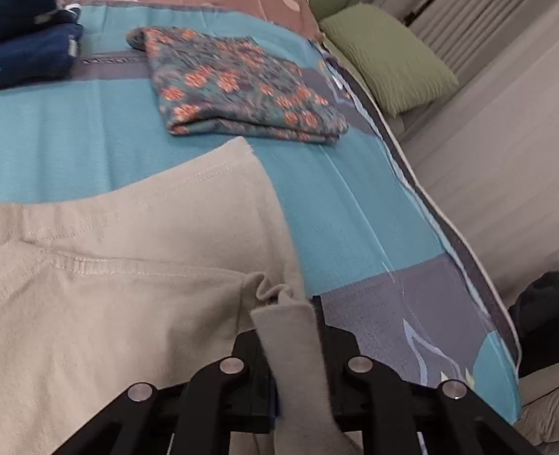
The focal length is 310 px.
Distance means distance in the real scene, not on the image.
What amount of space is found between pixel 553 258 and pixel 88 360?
1230mm

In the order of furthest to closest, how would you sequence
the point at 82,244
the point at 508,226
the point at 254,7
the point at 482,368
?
the point at 508,226 > the point at 254,7 > the point at 482,368 > the point at 82,244

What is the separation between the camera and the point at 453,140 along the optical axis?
3.232ft

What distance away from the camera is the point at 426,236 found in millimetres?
427

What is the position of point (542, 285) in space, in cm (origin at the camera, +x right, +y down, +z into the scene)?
(63.2, 14.2, 52.1)

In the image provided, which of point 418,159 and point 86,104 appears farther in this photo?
point 418,159

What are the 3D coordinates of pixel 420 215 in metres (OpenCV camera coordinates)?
(0.237, -0.020, 0.477)

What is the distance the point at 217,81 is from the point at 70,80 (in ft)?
0.48

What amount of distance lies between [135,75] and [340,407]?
318mm

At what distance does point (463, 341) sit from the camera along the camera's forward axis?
1.072ft

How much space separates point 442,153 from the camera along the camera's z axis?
1.03 m

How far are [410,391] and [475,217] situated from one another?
45.00 inches

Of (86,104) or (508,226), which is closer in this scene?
(86,104)

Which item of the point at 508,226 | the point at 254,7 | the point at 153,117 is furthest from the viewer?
the point at 508,226

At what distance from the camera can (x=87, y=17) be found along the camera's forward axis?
0.38 meters

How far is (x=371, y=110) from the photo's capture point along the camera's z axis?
0.67 metres

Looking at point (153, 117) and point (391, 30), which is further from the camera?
point (391, 30)

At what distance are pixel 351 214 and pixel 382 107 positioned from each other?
2.313 ft

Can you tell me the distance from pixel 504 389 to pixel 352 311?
40.3cm

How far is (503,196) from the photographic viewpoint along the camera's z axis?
873 mm

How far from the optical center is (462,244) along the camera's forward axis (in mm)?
573

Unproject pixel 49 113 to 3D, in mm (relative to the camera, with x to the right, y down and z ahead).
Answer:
(-184, -90, 179)

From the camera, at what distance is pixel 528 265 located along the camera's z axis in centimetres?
82.7
